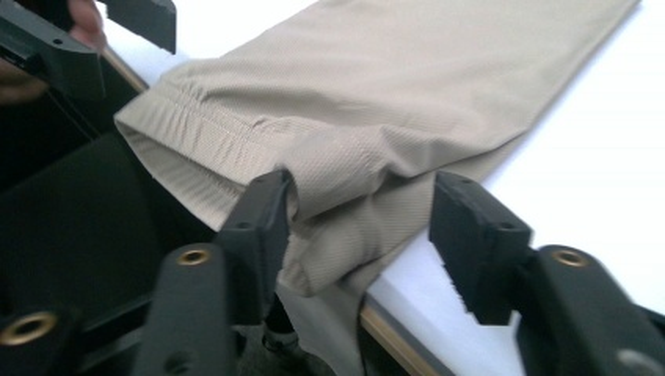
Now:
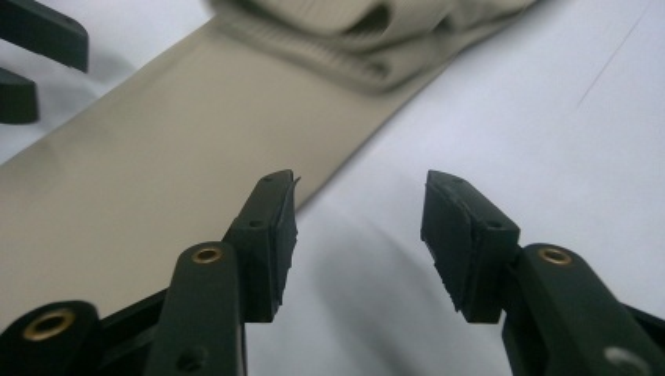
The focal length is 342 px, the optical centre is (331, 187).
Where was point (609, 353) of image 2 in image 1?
on the gripper
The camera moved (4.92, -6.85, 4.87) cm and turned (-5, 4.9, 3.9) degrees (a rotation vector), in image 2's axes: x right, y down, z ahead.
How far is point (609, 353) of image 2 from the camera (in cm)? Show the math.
Match in image 1: it moves with the camera, so can't triangulate
Estimated depth ≈ 4.6 cm
